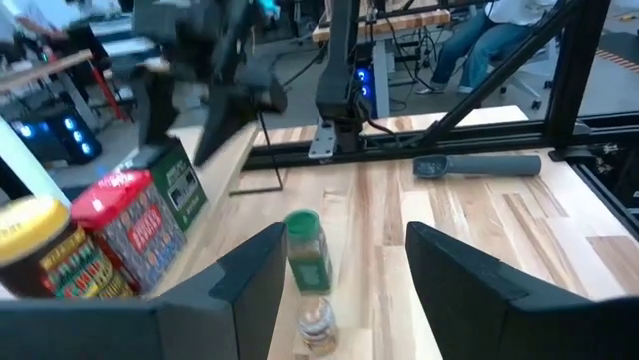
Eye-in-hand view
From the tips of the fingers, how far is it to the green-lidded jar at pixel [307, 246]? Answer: Distance is 0.255 m.
